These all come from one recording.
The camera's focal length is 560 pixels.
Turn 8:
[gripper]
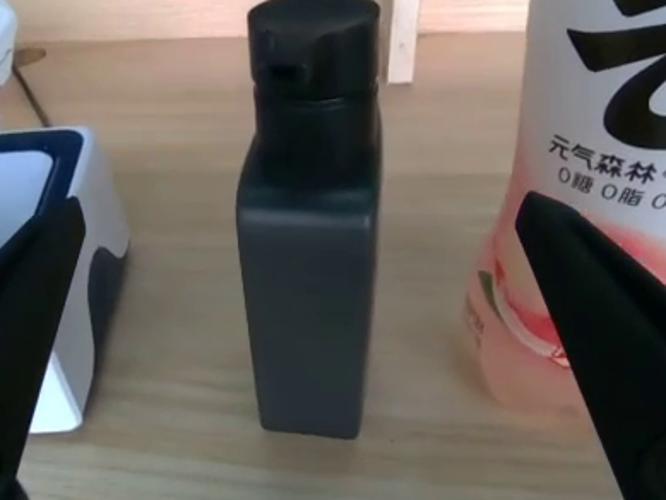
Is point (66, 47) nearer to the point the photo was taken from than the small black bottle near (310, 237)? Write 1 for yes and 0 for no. 0
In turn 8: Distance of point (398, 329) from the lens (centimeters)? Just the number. 25
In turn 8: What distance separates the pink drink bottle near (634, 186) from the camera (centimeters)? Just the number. 14
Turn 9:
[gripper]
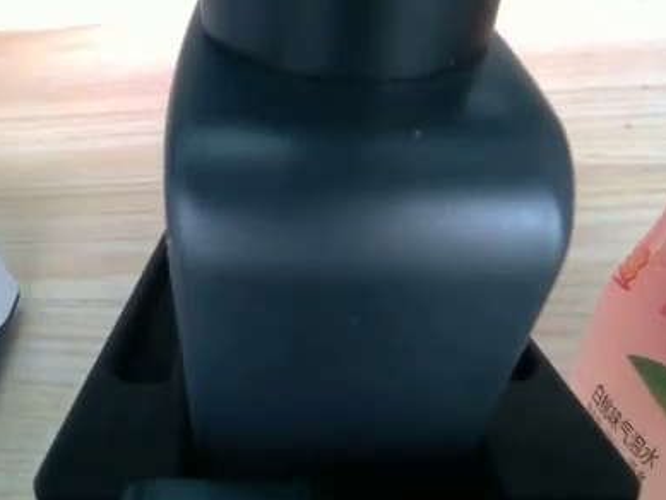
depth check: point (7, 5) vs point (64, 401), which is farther point (7, 5)
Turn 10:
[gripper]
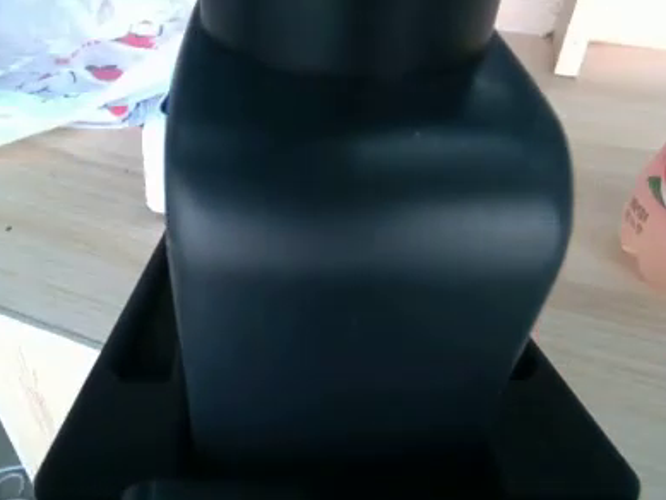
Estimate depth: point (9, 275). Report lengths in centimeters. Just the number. 28
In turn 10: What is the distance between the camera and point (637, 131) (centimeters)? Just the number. 43
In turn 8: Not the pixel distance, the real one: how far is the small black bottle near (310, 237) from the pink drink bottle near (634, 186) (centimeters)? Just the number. 8
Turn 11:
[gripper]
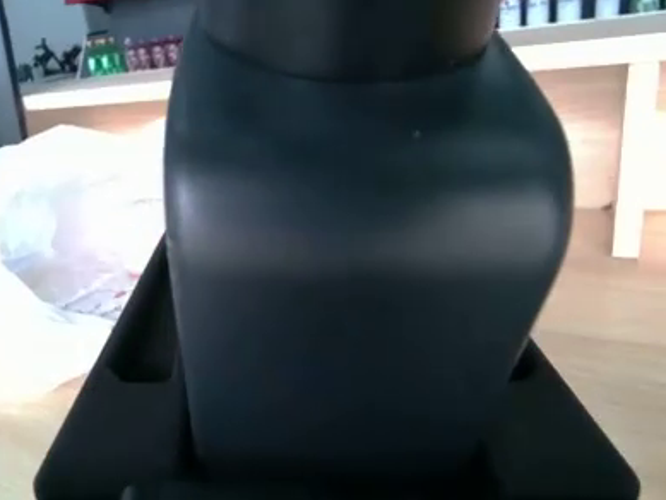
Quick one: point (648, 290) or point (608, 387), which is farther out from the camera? point (648, 290)
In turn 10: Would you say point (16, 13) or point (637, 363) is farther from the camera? point (16, 13)
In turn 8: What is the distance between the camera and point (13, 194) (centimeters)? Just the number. 20
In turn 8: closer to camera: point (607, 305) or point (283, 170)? point (607, 305)
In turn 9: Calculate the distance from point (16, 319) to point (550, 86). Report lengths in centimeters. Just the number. 27
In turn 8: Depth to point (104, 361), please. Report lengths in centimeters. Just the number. 23
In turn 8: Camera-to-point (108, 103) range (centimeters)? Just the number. 41
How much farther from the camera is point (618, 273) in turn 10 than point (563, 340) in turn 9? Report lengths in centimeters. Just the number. 13
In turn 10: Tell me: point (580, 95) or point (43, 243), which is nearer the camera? point (43, 243)
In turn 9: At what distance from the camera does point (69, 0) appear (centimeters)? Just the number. 41
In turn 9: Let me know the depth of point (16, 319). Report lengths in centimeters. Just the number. 20
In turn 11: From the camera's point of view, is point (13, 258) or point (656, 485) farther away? point (13, 258)
